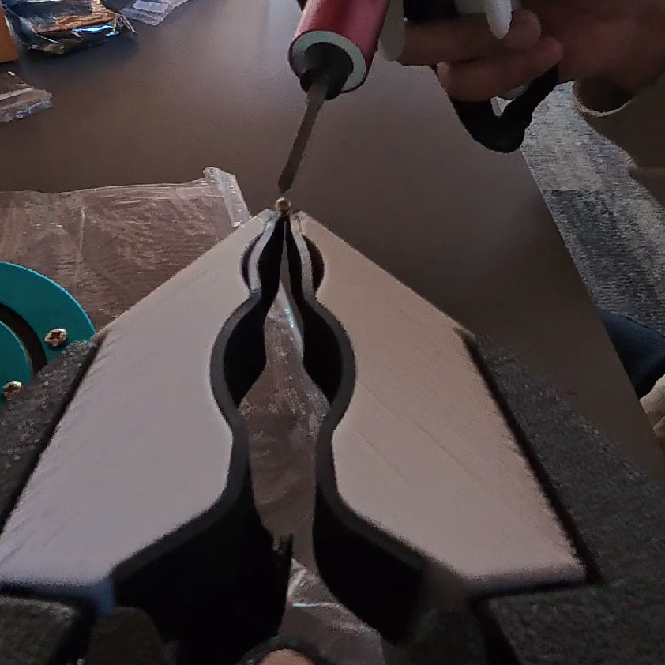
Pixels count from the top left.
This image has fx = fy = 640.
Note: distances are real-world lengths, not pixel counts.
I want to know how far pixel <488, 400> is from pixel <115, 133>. 14 inches
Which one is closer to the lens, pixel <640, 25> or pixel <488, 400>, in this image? pixel <488, 400>
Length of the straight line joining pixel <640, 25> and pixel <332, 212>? 7 inches
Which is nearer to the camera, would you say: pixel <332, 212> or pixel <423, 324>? pixel <423, 324>
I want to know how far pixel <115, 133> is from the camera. 15 inches
